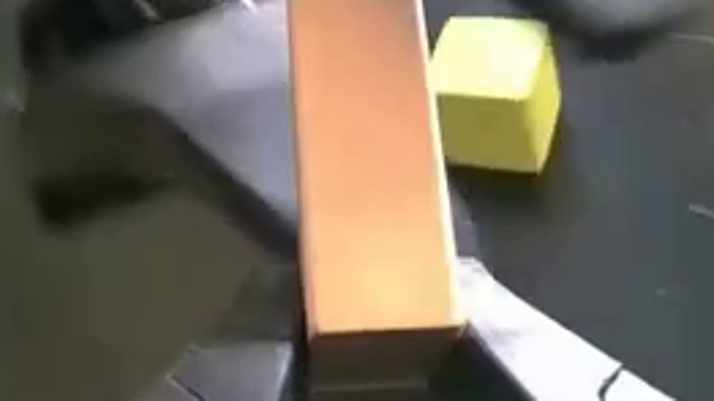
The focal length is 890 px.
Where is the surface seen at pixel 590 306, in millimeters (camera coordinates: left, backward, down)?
(-55, -220, 25)

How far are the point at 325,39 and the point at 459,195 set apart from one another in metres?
0.17

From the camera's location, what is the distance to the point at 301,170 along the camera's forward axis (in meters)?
0.08

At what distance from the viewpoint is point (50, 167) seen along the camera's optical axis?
0.15 m

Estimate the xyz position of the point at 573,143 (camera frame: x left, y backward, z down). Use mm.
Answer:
(-60, -252, -16)

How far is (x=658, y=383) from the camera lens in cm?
20.5

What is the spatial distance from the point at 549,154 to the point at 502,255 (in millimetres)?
35

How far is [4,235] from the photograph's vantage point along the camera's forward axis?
291 mm

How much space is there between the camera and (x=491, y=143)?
0.24 m

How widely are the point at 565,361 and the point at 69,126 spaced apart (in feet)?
0.30

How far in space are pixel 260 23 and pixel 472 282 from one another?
0.07m

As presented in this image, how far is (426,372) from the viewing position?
0.09m

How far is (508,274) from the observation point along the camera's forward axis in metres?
0.23

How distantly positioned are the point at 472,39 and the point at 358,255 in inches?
6.75

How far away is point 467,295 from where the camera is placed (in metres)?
0.10

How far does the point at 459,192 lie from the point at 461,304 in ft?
0.54

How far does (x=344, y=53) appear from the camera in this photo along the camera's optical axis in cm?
8.7

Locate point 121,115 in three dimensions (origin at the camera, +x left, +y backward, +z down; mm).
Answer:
(36, -133, -13)
